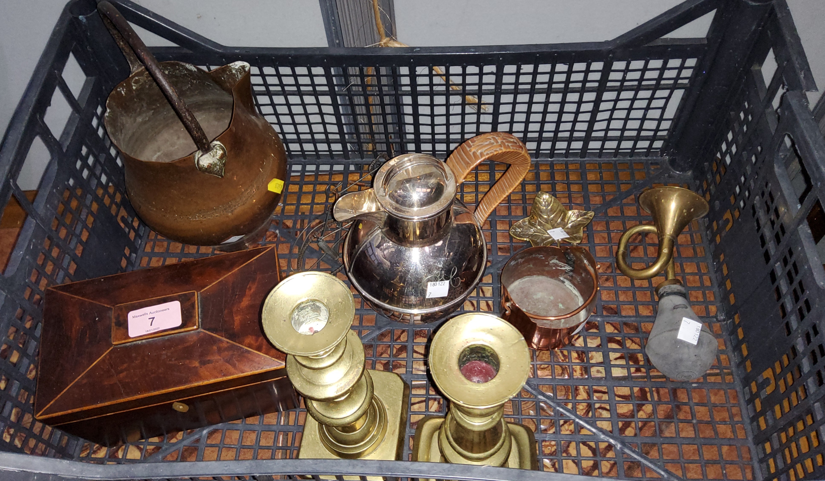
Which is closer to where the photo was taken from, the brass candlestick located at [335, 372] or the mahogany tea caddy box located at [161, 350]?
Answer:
the brass candlestick
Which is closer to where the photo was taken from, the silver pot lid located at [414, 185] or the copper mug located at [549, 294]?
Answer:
the silver pot lid
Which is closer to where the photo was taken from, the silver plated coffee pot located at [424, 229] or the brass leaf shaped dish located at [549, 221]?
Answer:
the silver plated coffee pot
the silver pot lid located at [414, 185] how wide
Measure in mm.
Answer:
87 mm
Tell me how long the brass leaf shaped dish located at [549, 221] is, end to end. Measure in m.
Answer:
0.111 m
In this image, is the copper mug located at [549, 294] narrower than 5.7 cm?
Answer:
no
